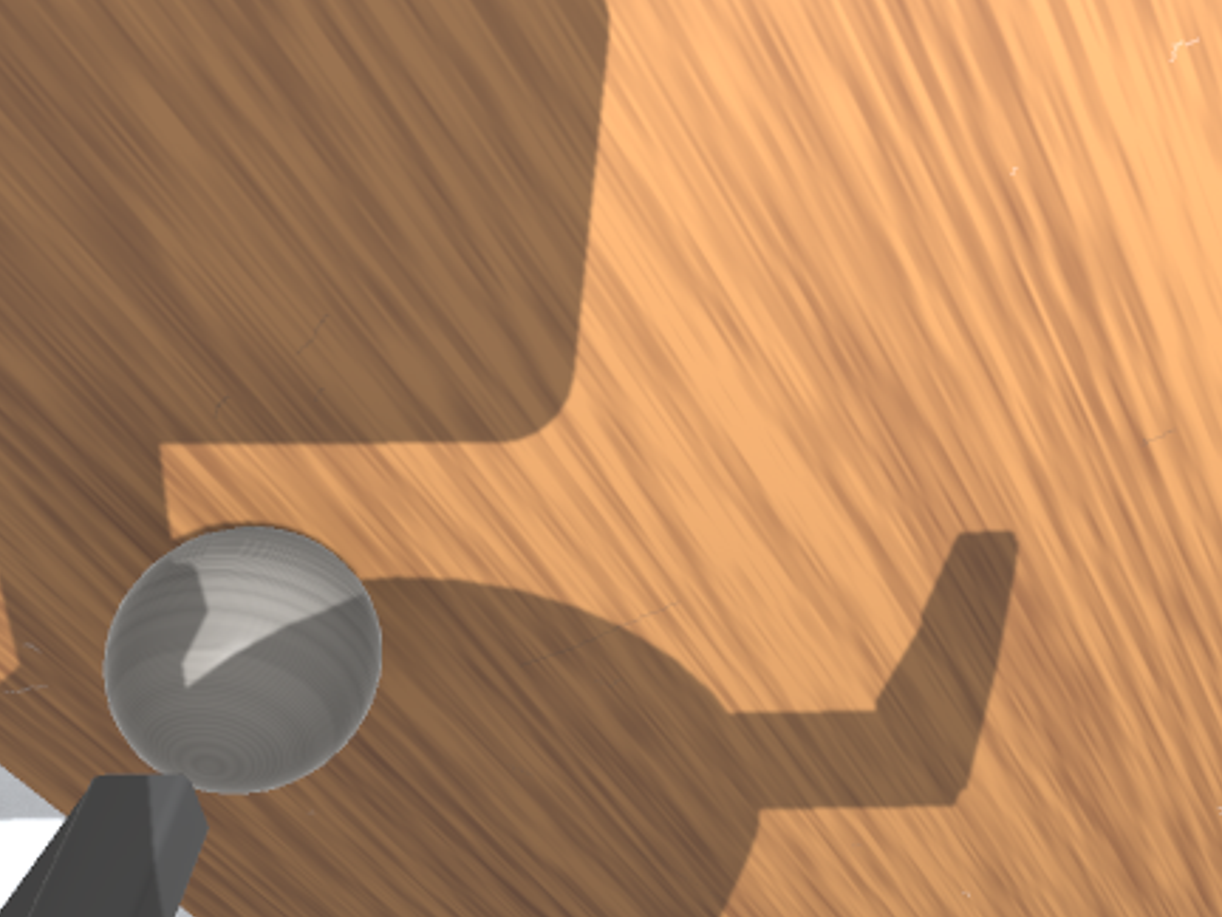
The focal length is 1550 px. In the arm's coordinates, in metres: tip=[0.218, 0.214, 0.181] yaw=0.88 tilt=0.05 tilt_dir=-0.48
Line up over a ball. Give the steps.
Ball: at (241, 660)
Spot straight below the gripper: (815, 48)
Gap right in the picture ≈ -0.089 m
Gap up in the picture ≈ -0.082 m
Picture right, in the arm's axes = (cos(yaw), sin(yaw)) = (cos(0.88), sin(0.88)) = (0.637, 0.771)
Picture up, in the arm's axes = (-sin(yaw), cos(yaw)) = (-0.771, 0.637)
Move = gap right × picture right + gap up × picture up = -0.089 × (0.637, 0.771) + (-0.082) × (-0.771, 0.637) = (0.007, -0.121) m
Goal = tip + move = (0.218, 0.214) + (0.007, -0.121) = (0.225, 0.093) m
Distance to move = √(0.007² + (-0.121)²) = 0.121 m
Lined up already (within 0.02 m)? 0.121 ≥ 0.02, so no
